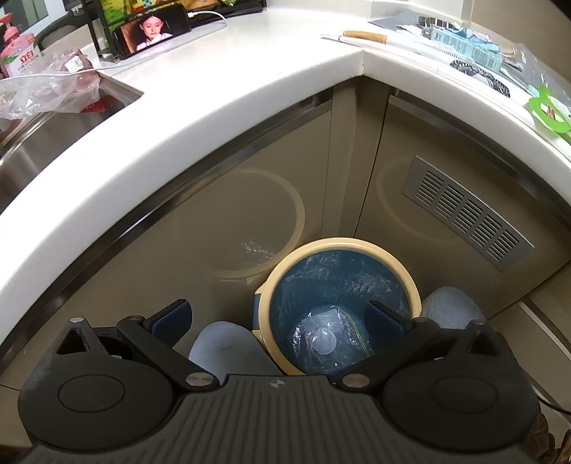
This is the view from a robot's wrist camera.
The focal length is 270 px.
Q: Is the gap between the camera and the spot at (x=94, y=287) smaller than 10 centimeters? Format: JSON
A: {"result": false}
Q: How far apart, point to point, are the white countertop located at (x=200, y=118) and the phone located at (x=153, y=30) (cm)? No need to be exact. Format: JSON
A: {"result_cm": 42}
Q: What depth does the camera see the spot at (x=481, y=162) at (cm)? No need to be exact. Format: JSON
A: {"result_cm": 26}
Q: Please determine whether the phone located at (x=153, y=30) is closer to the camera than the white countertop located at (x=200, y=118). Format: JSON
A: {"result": false}
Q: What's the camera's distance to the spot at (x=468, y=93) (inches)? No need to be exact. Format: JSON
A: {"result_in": 8}
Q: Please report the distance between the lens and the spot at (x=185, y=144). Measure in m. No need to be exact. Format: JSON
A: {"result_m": 0.19}
